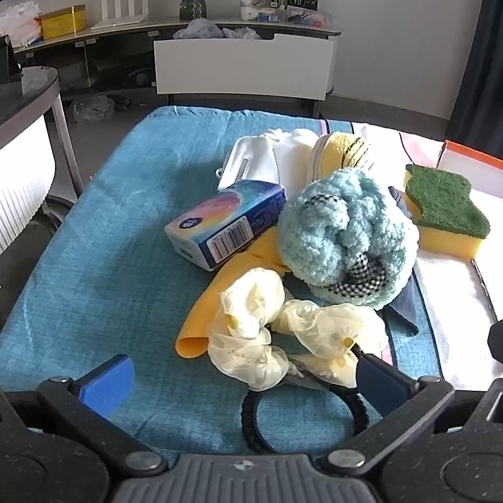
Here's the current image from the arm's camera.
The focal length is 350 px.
(1) In which direction, rightward or leftward from the camera, would a sideways sweep of the blue tissue pack bring it into contact with the green-and-yellow sponge?
Solution: Rightward
(2) To centre the green-and-yellow sponge in a zoomed-in view, which direction should the image itself be dragged, left or right?
Solution: Left
